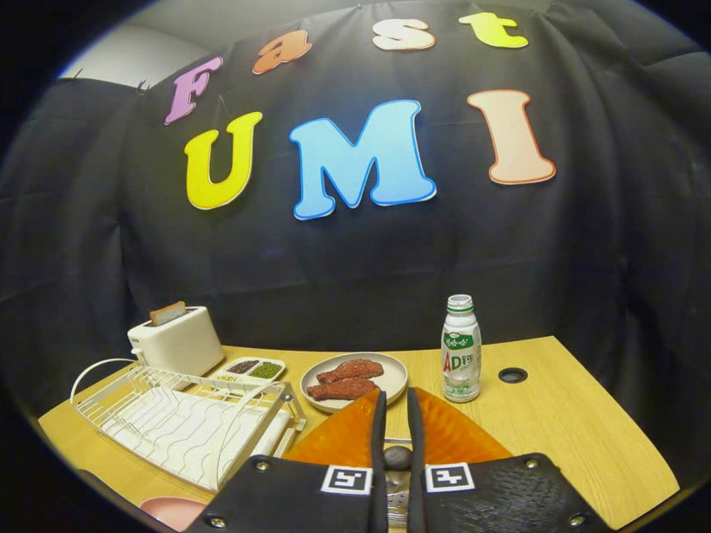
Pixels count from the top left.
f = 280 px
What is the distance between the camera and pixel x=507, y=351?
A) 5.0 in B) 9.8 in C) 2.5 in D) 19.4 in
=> D) 19.4 in
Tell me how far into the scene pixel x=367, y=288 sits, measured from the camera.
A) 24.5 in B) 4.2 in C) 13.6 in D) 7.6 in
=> A) 24.5 in
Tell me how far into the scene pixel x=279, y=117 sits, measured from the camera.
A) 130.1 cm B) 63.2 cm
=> B) 63.2 cm
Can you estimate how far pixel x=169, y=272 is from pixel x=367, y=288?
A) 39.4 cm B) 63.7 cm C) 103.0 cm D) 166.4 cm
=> B) 63.7 cm
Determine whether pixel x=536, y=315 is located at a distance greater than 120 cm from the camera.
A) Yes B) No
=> B) No
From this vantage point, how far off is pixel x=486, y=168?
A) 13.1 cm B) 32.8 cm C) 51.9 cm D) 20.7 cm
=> C) 51.9 cm
